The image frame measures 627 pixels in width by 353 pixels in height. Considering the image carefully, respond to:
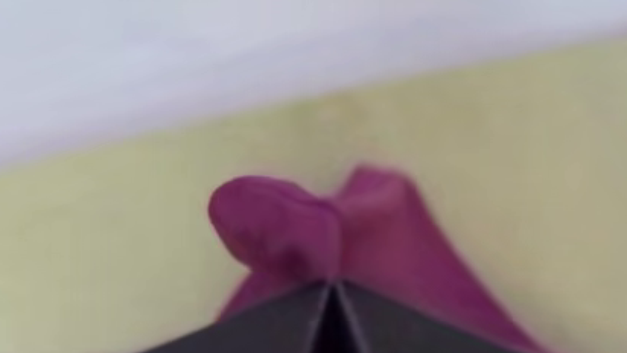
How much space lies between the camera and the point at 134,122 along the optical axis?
33.8 centimetres

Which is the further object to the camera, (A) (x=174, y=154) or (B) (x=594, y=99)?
(B) (x=594, y=99)

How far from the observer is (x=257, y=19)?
316mm

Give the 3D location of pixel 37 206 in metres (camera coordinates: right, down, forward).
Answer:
(-0.129, 0.015, 0.221)

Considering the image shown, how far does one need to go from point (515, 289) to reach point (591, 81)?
167 millimetres

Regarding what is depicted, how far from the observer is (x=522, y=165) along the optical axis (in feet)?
0.888

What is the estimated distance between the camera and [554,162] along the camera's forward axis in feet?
0.902

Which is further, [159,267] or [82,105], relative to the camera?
[82,105]

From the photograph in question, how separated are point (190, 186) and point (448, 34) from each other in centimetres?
25.1

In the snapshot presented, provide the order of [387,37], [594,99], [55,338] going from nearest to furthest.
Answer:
[55,338] → [594,99] → [387,37]

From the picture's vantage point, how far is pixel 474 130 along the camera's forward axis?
27.7 cm

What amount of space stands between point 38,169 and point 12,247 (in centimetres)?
4.1

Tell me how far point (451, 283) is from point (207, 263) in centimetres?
10.6

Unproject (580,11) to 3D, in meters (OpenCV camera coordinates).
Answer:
(0.251, -0.154, 0.431)

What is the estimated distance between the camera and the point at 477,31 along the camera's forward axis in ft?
1.315

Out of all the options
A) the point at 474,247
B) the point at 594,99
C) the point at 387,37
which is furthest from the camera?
the point at 387,37

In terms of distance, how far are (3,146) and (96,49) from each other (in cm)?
9.7

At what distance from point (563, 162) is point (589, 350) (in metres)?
0.108

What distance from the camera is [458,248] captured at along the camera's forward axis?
241mm

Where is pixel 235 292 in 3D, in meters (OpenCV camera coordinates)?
(-0.033, 0.049, 0.214)

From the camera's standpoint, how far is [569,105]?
0.298 metres

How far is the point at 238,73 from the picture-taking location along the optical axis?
343mm

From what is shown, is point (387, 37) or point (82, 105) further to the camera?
point (387, 37)
